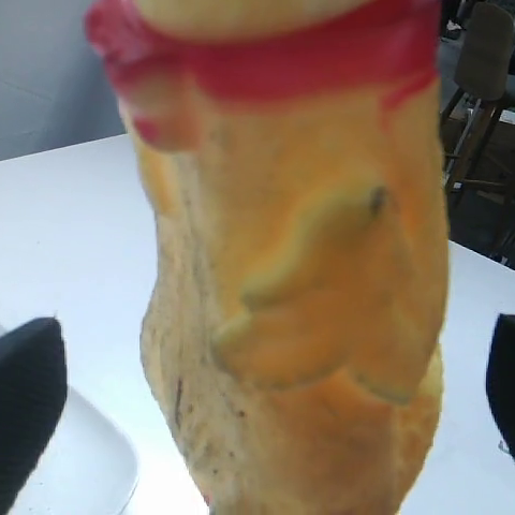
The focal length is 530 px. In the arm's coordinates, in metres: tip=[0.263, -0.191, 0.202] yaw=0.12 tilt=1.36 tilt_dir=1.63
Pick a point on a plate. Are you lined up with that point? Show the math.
Plate: pixel (63, 462)
Going straight down, the gripper lands: below the image
Offset right in the image ≈ -0.067 m
Offset up in the image ≈ 0.114 m
Image right, in the arm's axes = (cos(yaw), sin(yaw)) = (cos(0.12), sin(0.12)) = (0.993, 0.120)
Image up, in the arm's axes = (-sin(yaw), cos(yaw)) = (-0.120, 0.993)
Move = offset right * image right + offset up * image up = -0.067 * (0.993, 0.120) + 0.114 * (-0.120, 0.993) = (-0.080, 0.105) m
Goal = tip + move = (0.263, -0.191) + (-0.080, 0.105) = (0.183, -0.086) m
Length of the move = sqrt((-0.080)^2 + 0.105^2) = 0.132 m
Lined up (within 0.02 m)? 0.132 >= 0.02, so no
